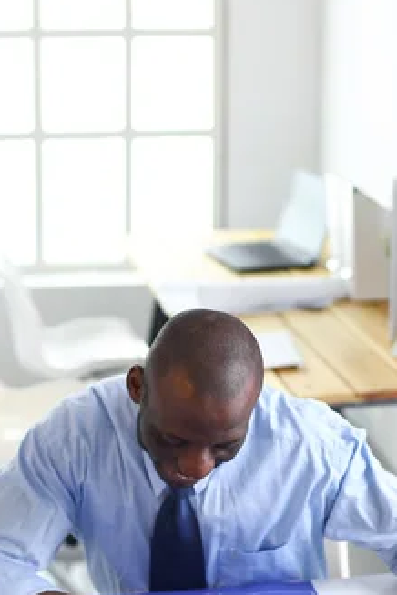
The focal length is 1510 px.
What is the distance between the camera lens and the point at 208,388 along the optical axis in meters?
2.06

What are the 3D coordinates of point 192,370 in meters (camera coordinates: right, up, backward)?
(-0.01, -0.10, -2.06)

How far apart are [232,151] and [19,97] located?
0.84m

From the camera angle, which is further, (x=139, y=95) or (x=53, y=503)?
(x=139, y=95)

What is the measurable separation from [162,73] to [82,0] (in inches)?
16.1

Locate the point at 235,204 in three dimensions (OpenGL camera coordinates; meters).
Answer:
(0.14, 0.36, -5.83)

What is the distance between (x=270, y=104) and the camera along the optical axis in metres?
5.79

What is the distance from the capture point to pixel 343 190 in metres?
4.40

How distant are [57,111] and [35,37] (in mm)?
292

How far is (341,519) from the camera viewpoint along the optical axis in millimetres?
2362

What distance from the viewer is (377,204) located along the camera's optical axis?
4143mm

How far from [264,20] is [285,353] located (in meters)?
2.38

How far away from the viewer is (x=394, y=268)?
362cm

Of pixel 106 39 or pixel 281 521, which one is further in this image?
pixel 106 39

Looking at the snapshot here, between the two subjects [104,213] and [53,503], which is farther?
[104,213]

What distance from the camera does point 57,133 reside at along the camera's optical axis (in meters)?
5.74

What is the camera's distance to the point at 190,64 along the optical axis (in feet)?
19.1

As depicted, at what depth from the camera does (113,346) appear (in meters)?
4.64

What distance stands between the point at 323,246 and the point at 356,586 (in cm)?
246

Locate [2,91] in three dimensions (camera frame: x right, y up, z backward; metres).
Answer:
(-0.74, 0.78, -5.73)

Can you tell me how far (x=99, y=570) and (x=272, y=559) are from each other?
1.00 feet
